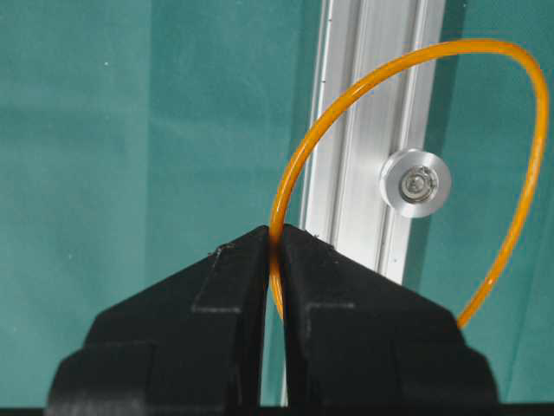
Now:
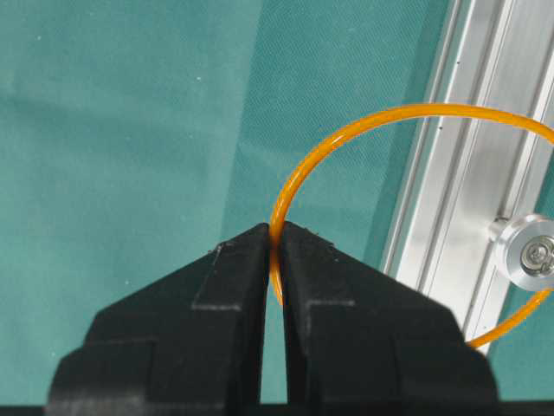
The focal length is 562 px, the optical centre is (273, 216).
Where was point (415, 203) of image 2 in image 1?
[314, 153]
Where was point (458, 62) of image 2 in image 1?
[330, 19]
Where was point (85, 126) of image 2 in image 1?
[11, 118]
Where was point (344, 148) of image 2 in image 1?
[249, 113]
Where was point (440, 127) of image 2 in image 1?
[323, 81]
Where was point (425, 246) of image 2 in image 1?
[329, 191]
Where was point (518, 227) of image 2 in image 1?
[395, 161]
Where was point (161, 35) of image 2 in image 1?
[66, 29]
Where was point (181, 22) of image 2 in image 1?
[82, 15]
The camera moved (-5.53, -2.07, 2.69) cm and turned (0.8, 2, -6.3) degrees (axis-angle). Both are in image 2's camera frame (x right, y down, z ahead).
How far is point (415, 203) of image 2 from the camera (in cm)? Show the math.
Same point in image 1: (314, 153)
Lens distortion: small
Without the rotation = (314, 153) rotated by (-0.8, -2, 6.3) degrees = (301, 165)
Parallax in x = 301 − 415 = -114 px
Pixels from centre = 301 − 273 = 28 px
Depth = (focal length × move right − pixels from centre × move ahead) / parallax = (562 × (-5.53) − 28 × 2.69) / (-114) = (-3107.86 − 75.32) / (-114) = -3183.18 / (-114) = 27.9 cm
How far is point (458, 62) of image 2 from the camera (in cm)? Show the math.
Same point in image 1: (330, 19)
Lens distortion: small
Without the rotation = (330, 19) rotated by (-0.8, -2, 6.3) degrees = (331, 35)
Parallax in x = 331 − 458 = -127 px
Pixels from centre = 331 − 273 = 58 px
Depth = (focal length × move right − pixels from centre × move ahead) / parallax = (562 × (-5.53) − 58 × 2.69) / (-127) = (-3107.86 − 156.02) / (-127) = -3263.88 / (-127) = 25.7 cm
